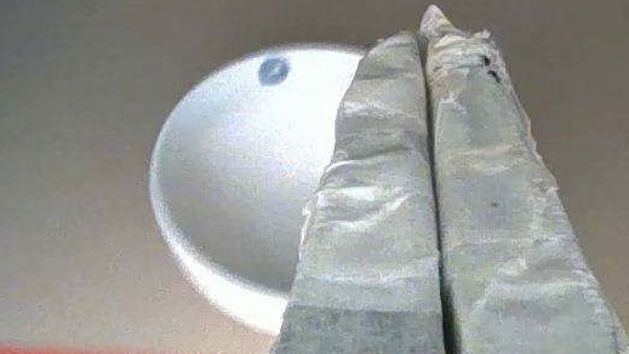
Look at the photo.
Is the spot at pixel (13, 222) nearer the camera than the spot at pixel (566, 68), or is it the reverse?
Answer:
The spot at pixel (13, 222).
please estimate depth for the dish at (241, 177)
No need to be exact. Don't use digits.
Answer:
Thirty-two centimetres.
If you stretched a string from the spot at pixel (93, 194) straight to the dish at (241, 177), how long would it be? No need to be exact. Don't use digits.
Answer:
Eight centimetres.
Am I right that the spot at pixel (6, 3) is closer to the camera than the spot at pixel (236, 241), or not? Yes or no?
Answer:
No.
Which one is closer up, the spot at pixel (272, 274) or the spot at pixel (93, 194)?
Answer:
The spot at pixel (272, 274).
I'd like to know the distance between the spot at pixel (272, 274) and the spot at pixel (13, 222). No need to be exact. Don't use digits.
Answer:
Thirteen centimetres.
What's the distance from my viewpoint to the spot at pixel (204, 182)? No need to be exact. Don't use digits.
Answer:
Thirty centimetres.
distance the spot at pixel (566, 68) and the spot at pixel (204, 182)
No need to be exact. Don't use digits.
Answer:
Twenty-two centimetres.
